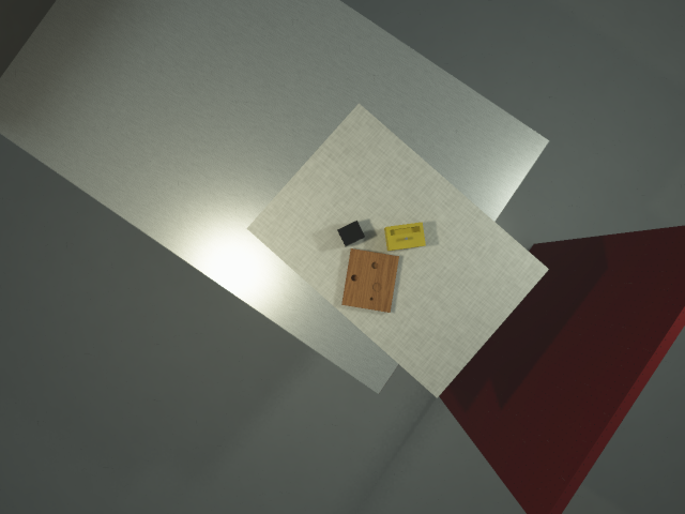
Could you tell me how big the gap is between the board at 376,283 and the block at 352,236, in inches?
0.3
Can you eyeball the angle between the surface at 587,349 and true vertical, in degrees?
0
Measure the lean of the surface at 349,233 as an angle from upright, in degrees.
90
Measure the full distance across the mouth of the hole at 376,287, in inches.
0.8
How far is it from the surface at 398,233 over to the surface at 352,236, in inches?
4.0
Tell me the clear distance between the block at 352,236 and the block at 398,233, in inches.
1.9
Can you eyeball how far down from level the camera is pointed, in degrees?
88
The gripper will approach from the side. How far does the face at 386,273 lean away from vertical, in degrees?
90
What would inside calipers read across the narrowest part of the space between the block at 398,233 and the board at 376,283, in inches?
0.3
